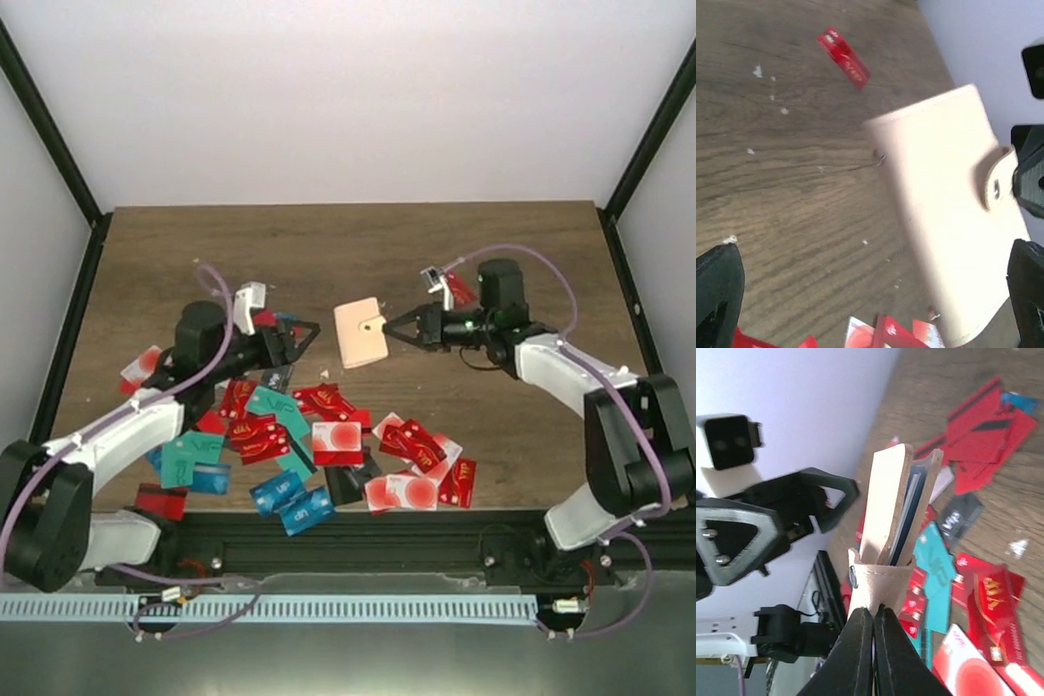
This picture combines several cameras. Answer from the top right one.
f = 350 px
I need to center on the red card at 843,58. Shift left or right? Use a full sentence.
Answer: To center on the red card at 843,58, the arm must translate left.
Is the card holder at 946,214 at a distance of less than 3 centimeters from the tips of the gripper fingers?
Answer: No
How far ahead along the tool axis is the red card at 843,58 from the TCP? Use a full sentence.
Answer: Ignoring sideways offset, the red card at 843,58 is ahead of the fingertips along the gripper's pointing direction by 38.9 centimeters.
